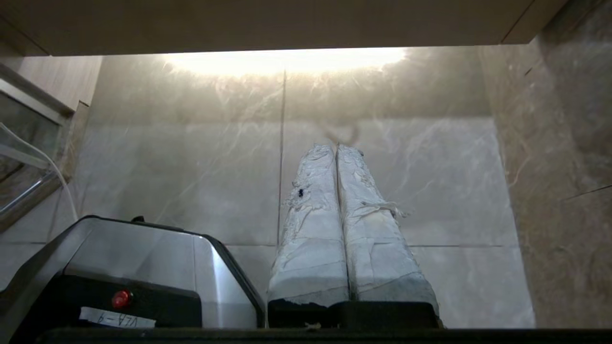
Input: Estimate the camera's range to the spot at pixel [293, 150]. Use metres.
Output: Estimated at 0.817 metres.
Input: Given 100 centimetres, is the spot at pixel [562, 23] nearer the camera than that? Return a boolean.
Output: True
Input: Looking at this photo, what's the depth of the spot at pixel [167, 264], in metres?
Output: It's about 0.495 metres away.
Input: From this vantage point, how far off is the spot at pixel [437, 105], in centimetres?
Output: Looks like 84.4 centimetres.
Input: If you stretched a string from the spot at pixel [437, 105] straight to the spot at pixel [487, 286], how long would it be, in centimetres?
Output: Just about 47.0 centimetres.
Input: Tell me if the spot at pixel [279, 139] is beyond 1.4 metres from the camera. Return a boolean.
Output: False
